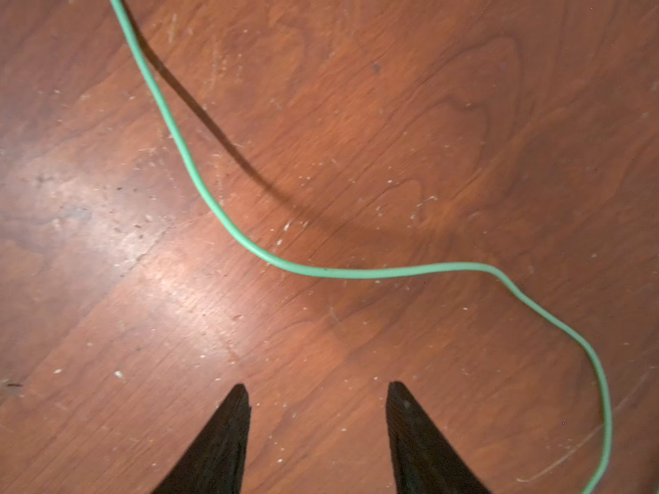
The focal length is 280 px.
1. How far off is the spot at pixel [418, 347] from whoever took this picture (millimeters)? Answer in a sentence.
From where the picture was taken, the spot at pixel [418, 347] is about 164 millimeters away.
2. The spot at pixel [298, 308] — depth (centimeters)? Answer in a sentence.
The distance from the camera to the spot at pixel [298, 308] is 14.7 centimeters.
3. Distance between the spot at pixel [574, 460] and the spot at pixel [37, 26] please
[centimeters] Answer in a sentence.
The distance of the spot at pixel [574, 460] from the spot at pixel [37, 26] is about 37.7 centimeters.
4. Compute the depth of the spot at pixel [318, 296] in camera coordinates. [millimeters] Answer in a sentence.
The estimated depth of the spot at pixel [318, 296] from the camera is 147 millimeters.
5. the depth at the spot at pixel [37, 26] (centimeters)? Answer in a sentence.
The estimated depth of the spot at pixel [37, 26] from the camera is 10.2 centimeters.
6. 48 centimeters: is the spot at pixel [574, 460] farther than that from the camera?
nope
